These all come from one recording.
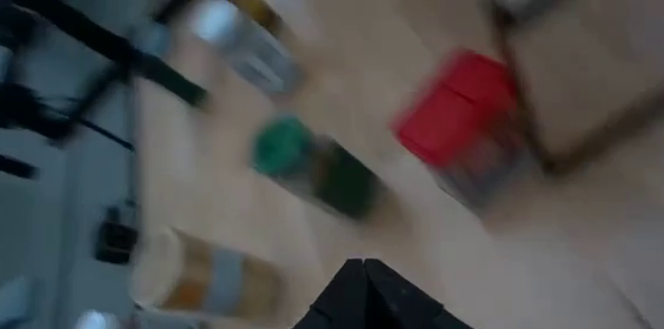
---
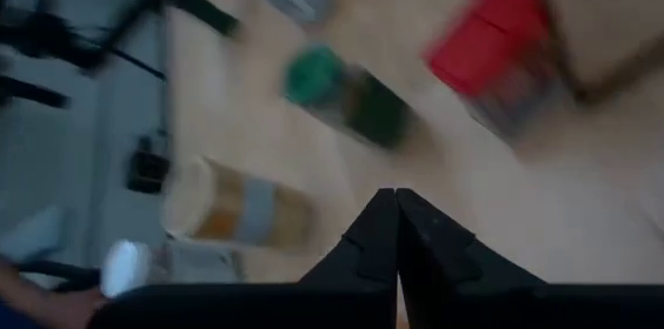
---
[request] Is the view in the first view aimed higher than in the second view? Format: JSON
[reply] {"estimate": "yes"}
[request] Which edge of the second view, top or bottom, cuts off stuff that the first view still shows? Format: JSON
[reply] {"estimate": "top"}
